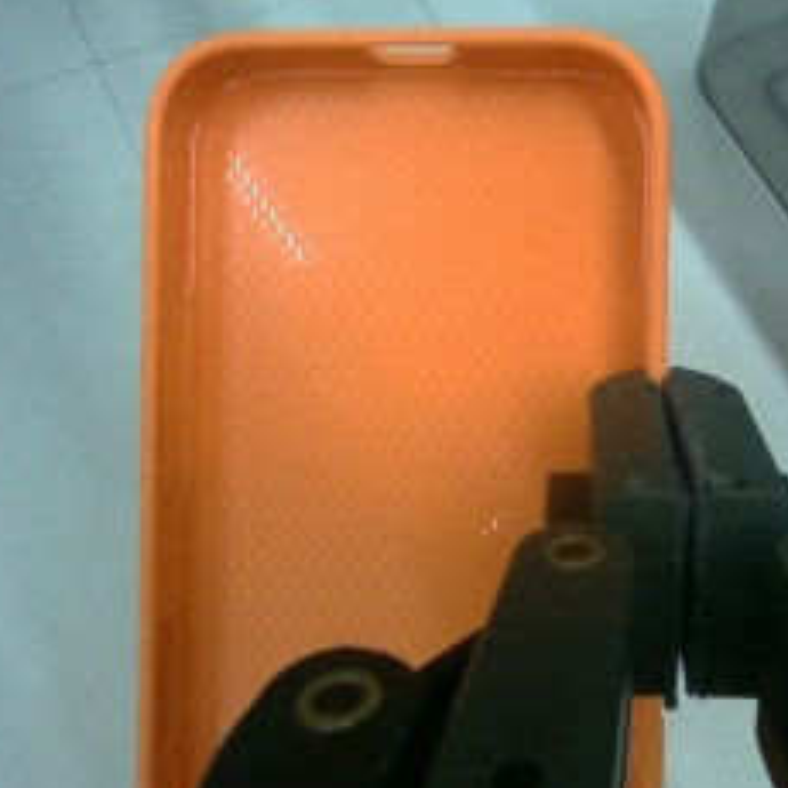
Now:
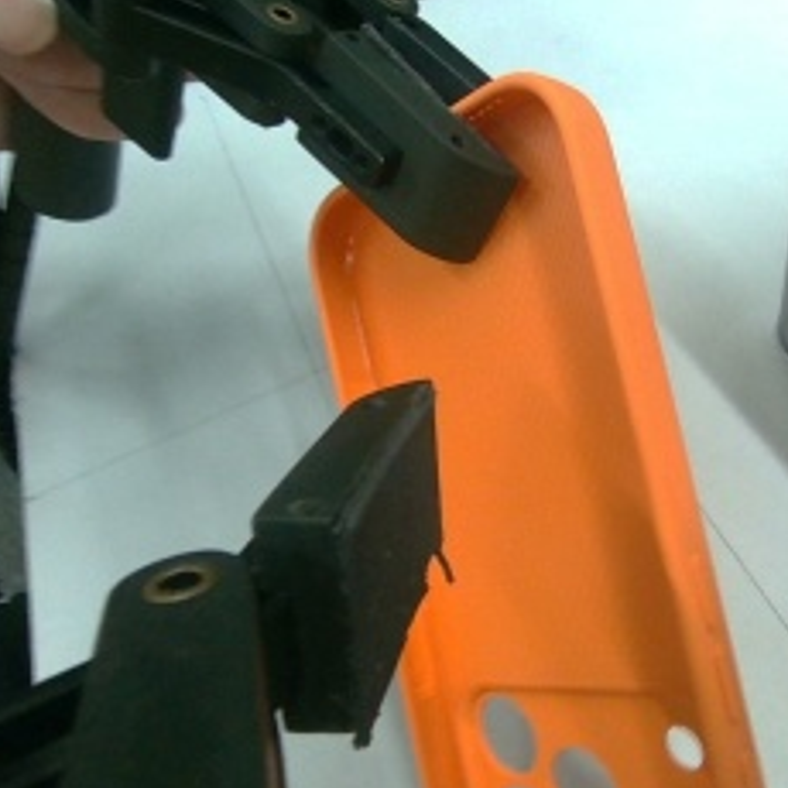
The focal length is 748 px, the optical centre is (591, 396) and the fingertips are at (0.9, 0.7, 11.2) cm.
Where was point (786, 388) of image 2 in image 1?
[701, 143]
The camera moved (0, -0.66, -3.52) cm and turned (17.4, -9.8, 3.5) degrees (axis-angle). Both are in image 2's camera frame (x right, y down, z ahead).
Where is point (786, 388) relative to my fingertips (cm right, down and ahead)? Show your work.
In image 1: (701, 143)
Lens distortion: small
With the camera's turn undone = (701, 143) rotated by (-17.4, 9.8, -3.5) degrees = (818, 365)
Shift in x = 818 - 786 = 32 px
Pixels from centre = 818 - 591 = 227 px
Depth = (focal length * move right - pixels from centre * move ahead) / shift = (748 * 0 - 227 * (-3.52)) / 32 = (0 - (-799.04)) / 32 = 799.04 / 32 = 25.0 cm
Right of the camera = (x - centre x) * depth / focal length = (786 - 591) * 25.0 / 748 = 6.5 cm
Down from the camera = (y - centre y) * depth / focal length = (388 - 396) * 25.0 / 748 = -0.3 cm
From the fingertips = (right, down, depth) - fingertips = (6.5, -0.3, 25.0) - (0.9, 0.7, 11.2) = (5.6, -1.0, 13.8) cm
Is that point where the fingertips would close? no
